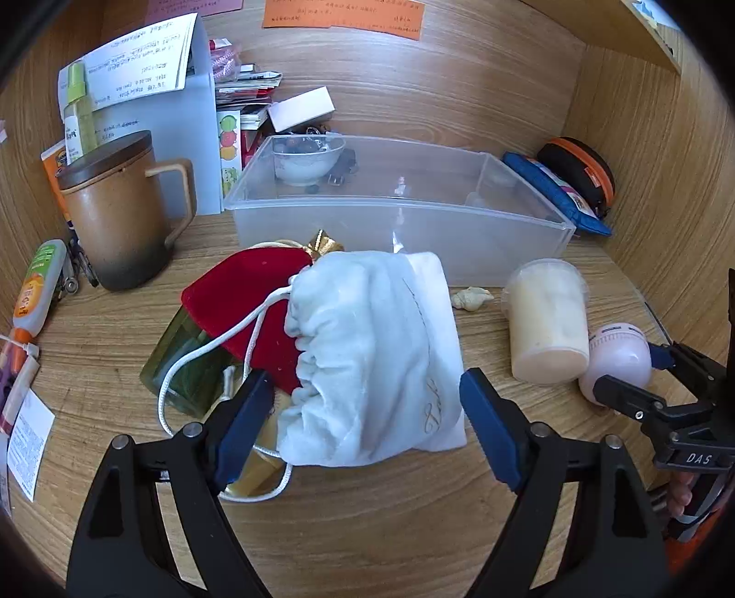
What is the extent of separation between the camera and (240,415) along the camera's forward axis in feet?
0.25

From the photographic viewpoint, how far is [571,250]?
0.31 m

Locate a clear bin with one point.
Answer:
(395,221)

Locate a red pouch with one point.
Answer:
[244,299]

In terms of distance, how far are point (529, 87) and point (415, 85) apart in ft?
0.69

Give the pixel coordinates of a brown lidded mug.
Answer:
(122, 207)

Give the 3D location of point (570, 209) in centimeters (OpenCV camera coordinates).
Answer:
(26.6, -11.5, 28.7)

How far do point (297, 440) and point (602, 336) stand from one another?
0.626 feet

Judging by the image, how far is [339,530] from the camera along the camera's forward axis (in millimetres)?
98

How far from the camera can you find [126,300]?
0.17 meters

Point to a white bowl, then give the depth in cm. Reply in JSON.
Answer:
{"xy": [306, 161], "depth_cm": 27.3}

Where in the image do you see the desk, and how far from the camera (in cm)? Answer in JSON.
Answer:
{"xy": [368, 515], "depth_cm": 10.5}

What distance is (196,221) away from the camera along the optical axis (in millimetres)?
253

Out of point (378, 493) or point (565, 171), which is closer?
point (378, 493)

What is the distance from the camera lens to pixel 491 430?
0.253ft

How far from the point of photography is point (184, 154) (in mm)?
213

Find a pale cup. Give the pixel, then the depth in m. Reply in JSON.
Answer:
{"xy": [547, 322], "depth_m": 0.140}

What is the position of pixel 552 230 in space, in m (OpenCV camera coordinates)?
(0.143, -0.052, 0.180)

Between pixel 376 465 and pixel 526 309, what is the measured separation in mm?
125

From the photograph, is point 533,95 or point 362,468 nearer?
point 362,468

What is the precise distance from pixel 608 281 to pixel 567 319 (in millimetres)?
255

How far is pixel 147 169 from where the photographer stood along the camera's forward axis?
141 millimetres

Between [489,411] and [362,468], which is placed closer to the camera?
[489,411]
